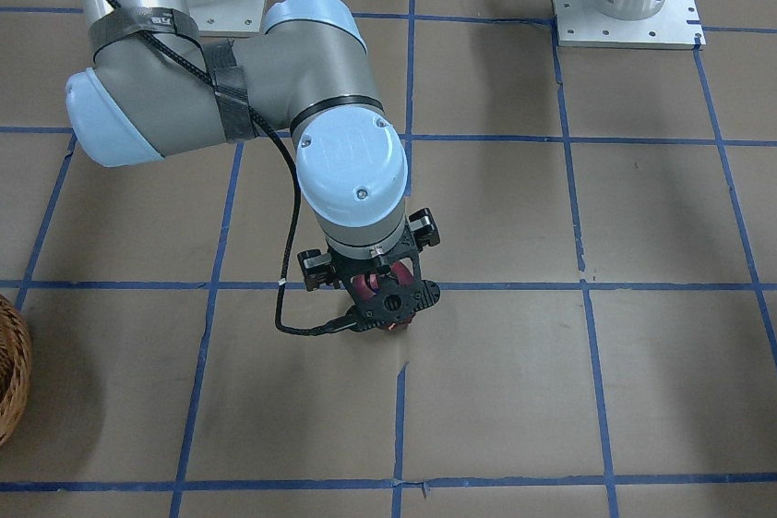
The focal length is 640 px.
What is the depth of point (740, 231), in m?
0.915
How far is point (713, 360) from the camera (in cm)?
82.7
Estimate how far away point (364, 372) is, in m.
0.794
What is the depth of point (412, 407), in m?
0.774
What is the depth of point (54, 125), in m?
0.950
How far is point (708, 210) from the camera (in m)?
0.937
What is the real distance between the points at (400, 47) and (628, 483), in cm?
71.0
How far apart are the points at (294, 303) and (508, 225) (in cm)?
30.8
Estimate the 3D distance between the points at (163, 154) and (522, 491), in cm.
53.7
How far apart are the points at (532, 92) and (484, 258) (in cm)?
30.4
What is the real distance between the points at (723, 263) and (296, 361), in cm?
58.8
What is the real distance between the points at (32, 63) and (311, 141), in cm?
81.0
